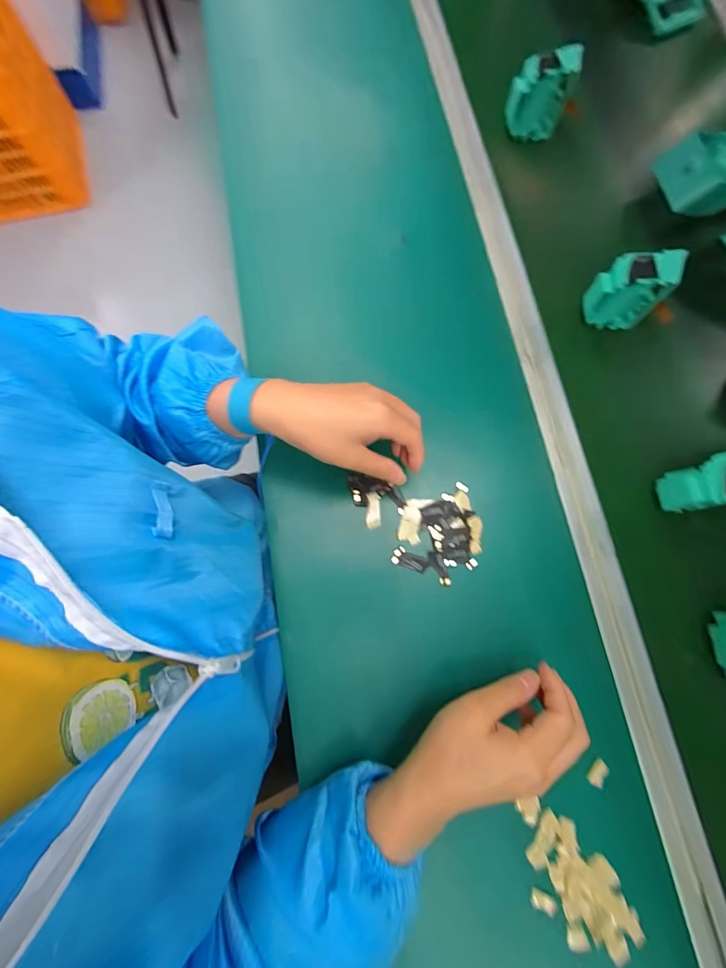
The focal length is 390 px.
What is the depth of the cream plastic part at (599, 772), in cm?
34.4
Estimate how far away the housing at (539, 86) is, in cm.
49.7
